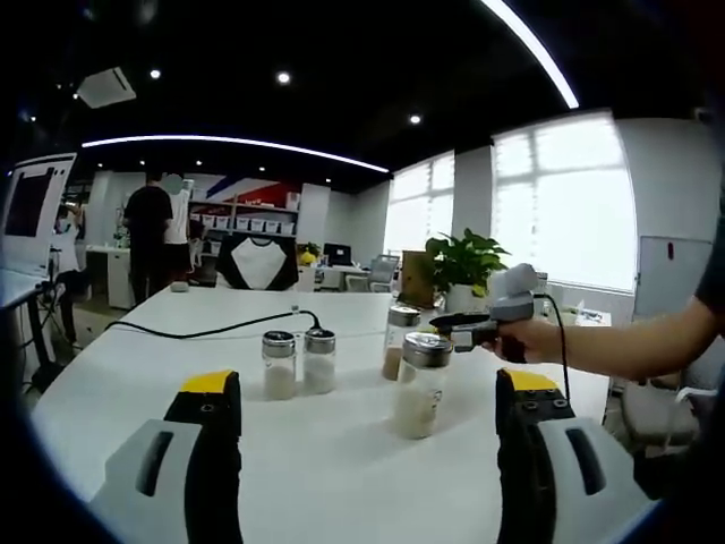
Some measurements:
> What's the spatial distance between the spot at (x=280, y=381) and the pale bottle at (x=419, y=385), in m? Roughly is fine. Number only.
0.18
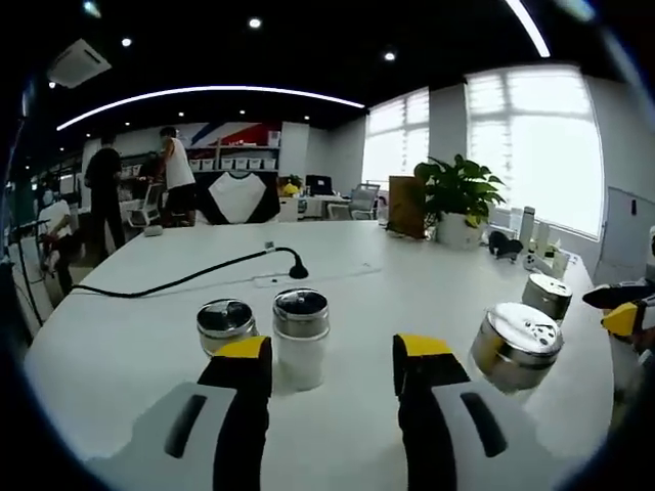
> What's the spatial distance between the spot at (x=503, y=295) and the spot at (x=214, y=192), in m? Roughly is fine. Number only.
1.21
